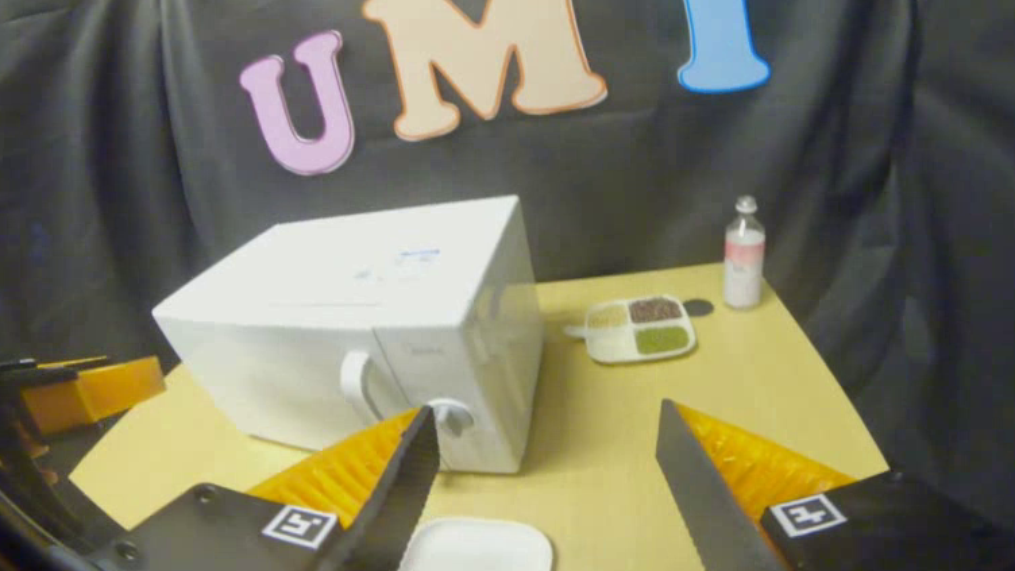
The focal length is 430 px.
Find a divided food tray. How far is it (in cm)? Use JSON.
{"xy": [637, 330], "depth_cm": 60.9}
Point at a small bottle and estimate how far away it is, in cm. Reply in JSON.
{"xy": [744, 251], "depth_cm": 56.7}
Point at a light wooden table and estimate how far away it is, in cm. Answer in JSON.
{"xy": [620, 494], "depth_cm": 35.8}
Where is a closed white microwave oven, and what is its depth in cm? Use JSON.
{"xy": [377, 347], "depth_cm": 32.7}
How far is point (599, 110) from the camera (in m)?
0.65
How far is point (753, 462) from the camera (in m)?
0.09
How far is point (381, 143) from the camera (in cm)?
71.1
